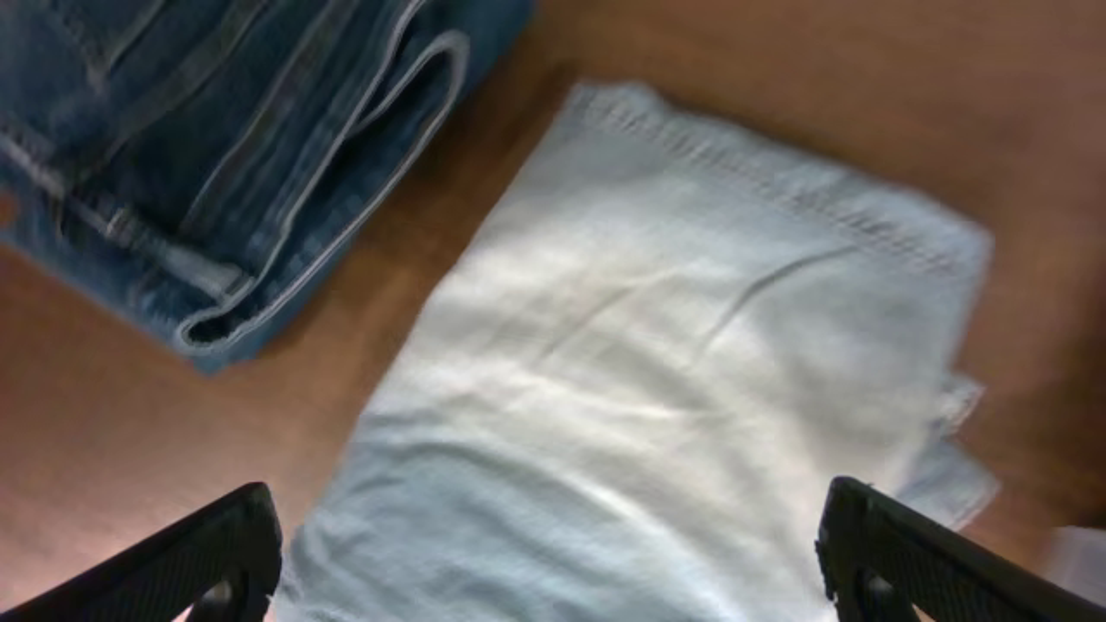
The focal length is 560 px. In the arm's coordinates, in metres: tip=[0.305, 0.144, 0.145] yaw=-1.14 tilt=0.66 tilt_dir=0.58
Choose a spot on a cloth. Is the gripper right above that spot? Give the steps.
Cloth: at (674, 360)
Spot straight below the gripper: (588, 463)
Gap right in the image ≈ 0.034 m
Gap up in the image ≈ 0.040 m
Image right, in the arm's axes = (cos(yaw), sin(yaw)) = (cos(-1.14), sin(-1.14)) = (0.418, -0.909)
Image up, in the arm's axes = (-sin(yaw), cos(yaw)) = (0.909, 0.418)
Move = gap right * image right + gap up * image up = 0.034 * (0.418, -0.909) + 0.040 * (0.909, 0.418) = (0.051, -0.014) m
Goal = tip + move = (0.305, 0.144) + (0.051, -0.014) = (0.356, 0.130) m
Length of the move = sqrt(0.051^2 + (-0.014)^2) = 0.053 m
Lined up (within 0.02 m)? 0.053 >= 0.02, so no
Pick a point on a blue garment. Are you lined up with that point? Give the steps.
Blue garment: at (220, 123)
Spot straight below the gripper: (588, 463)
Gap right in the image ≈ -0.151 m
Gap up in the image ≈ 0.134 m
Image right, in the arm's axes = (cos(yaw), sin(yaw)) = (cos(-1.14), sin(-1.14)) = (0.418, -0.909)
Image up, in the arm's axes = (-sin(yaw), cos(yaw)) = (0.909, 0.418)
Move = gap right * image right + gap up * image up = -0.151 * (0.418, -0.909) + 0.134 * (0.909, 0.418) = (0.059, 0.193) m
Goal = tip + move = (0.305, 0.144) + (0.059, 0.193) = (0.364, 0.337) m
Length of the move = sqrt(0.059^2 + 0.193^2) = 0.202 m
Lined up (within 0.02 m)? 0.202 >= 0.02, so no
